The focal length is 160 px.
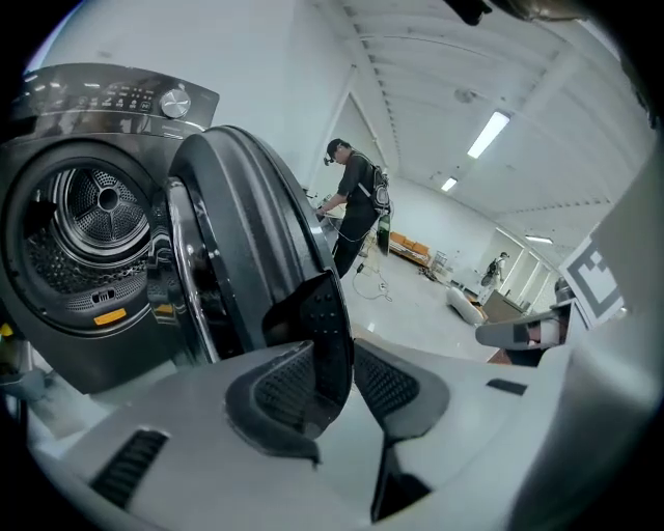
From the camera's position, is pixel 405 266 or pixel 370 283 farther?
pixel 405 266

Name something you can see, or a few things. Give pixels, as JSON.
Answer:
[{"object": "door", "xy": [239, 239]}, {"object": "steel drum", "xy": [88, 224]}]

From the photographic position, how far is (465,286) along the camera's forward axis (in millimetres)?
4276

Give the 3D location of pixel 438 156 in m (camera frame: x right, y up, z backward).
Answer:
(2.411, 2.463, -2.687)

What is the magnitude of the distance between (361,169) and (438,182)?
4.375 m

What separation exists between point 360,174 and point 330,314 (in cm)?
133.7

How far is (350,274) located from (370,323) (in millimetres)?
1057

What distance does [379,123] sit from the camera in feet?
7.536

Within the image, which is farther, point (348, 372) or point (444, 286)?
point (444, 286)

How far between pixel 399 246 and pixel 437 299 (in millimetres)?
2793

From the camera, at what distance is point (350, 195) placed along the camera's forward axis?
125.5cm

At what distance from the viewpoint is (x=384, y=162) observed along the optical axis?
3.870 metres

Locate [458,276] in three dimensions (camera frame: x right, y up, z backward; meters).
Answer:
(4.309, -0.378, -4.463)

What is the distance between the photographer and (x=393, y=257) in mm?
4700

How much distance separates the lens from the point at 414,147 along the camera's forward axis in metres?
2.887

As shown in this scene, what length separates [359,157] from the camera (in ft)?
3.760

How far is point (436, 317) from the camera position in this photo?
84.13 inches
